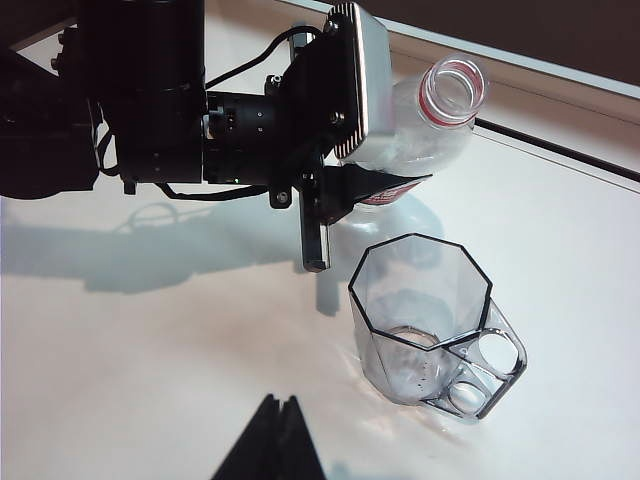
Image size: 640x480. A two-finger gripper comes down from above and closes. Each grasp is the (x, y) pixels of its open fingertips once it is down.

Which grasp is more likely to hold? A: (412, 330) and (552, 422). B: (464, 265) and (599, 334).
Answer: A

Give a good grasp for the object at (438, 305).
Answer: [[424, 338], [487, 420]]

